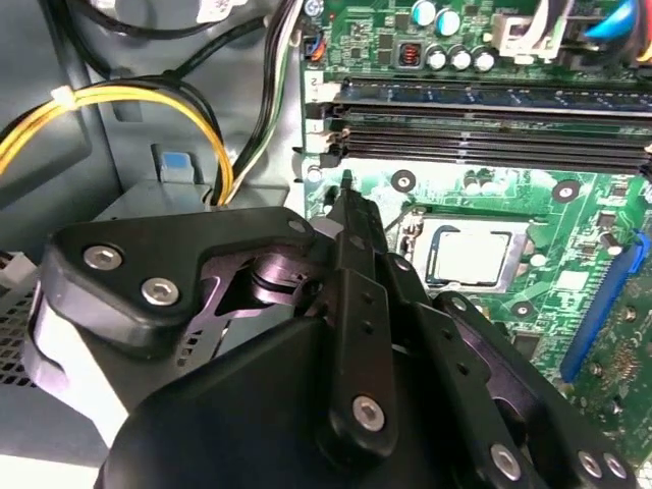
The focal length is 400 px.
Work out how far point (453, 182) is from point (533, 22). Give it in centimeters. 7.9
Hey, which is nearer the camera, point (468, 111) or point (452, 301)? point (452, 301)
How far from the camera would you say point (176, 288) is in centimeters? 7.3
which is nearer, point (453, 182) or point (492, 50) point (492, 50)
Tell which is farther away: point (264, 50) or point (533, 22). point (264, 50)
